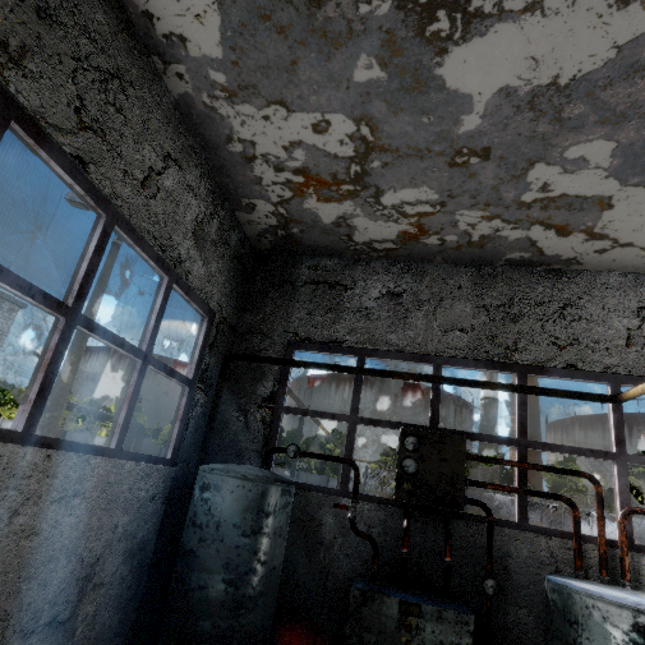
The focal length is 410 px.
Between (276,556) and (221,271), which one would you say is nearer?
(276,556)

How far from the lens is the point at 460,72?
4.37 meters

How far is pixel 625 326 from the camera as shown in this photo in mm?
6740

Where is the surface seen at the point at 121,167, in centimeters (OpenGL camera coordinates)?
(-214, 163, -434)

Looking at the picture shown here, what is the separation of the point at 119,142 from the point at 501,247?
5797 mm

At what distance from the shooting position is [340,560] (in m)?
5.96

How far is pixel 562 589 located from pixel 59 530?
532cm

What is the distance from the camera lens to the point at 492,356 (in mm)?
6843

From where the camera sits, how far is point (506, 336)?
22.8ft

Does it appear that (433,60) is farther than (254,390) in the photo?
No

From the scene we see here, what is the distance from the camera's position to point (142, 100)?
4.58 meters

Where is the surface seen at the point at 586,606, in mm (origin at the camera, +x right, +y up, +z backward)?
(2702, -2914, -4184)

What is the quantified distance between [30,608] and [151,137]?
498 cm

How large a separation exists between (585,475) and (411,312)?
11.5ft

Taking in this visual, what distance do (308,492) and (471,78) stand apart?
587 centimetres

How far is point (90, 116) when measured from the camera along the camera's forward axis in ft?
12.7

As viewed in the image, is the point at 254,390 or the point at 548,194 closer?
the point at 548,194

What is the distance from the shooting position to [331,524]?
6.17m

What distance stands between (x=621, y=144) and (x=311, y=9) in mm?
3746

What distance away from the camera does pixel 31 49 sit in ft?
10.6

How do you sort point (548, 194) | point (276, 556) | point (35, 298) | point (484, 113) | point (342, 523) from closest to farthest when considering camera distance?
1. point (35, 298)
2. point (484, 113)
3. point (276, 556)
4. point (548, 194)
5. point (342, 523)

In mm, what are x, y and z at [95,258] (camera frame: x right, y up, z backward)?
(-2318, 641, -4095)

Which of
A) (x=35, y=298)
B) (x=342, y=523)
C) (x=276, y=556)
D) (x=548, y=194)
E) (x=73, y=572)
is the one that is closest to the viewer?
(x=35, y=298)
